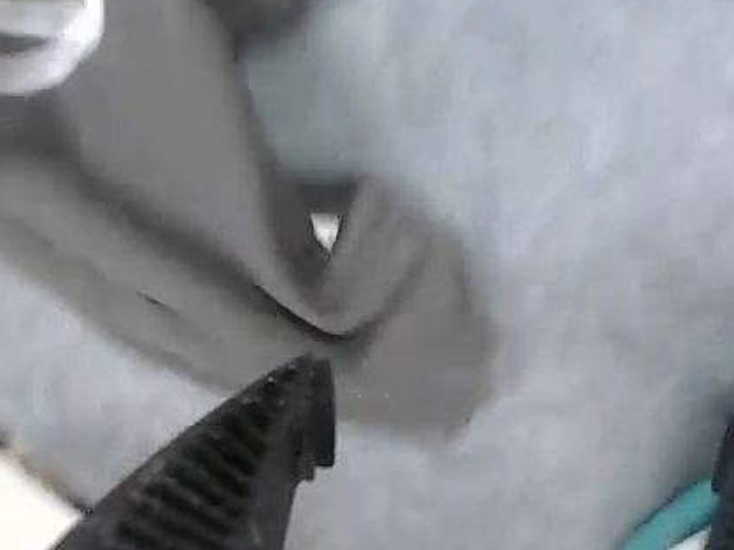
> Tell me the distance from the camera to the spot at (731, 410).
a. 14.0 cm
b. 42.9 cm
c. 24.5 cm
d. 8.0 cm
c
> Check whether the distance from the camera to the spot at (358, 519) exceeds 12 cm.
a. Yes
b. No
a
> Is the distance from the camera to the spot at (368, 123) smaller than the distance from the camera to the spot at (540, 387)?
a. No
b. Yes
b
> Camera distance of the spot at (197, 90)?
a. 11.1 cm
b. 20.6 cm
c. 6.0 cm
d. 38.4 cm
b
> Quick one: depth of the spot at (377, 237)?
a. 11.0 cm
b. 22.3 cm
b
> The spot at (733, 118) is how far from the camera?
a. 30.6 cm
b. 66.5 cm
c. 20.8 cm
d. 45.1 cm
c
